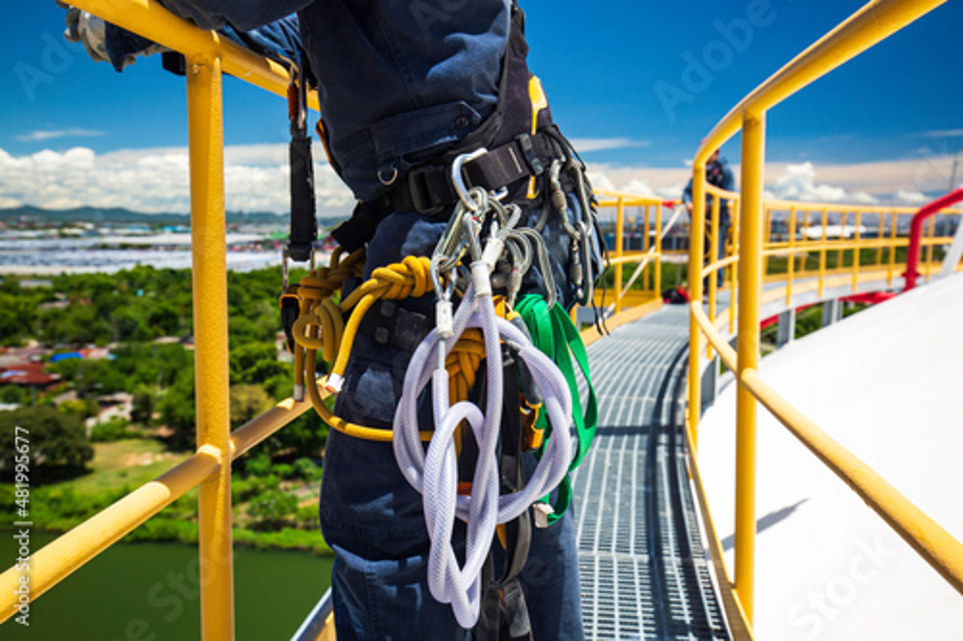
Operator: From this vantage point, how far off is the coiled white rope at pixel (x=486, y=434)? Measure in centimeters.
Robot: Its depth is about 117.0 centimeters.
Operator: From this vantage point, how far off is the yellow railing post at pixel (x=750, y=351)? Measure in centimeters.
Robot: Its depth is about 171.6 centimeters.
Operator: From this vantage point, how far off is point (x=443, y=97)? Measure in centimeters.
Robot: Its depth is about 125.5 centimeters.
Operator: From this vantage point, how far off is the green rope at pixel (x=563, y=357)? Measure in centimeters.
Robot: Its depth is about 135.8 centimeters.
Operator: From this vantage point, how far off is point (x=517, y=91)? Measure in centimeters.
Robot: Its depth is about 136.1 centimeters.
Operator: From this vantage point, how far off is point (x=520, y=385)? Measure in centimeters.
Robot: Its depth is about 129.0 centimeters.
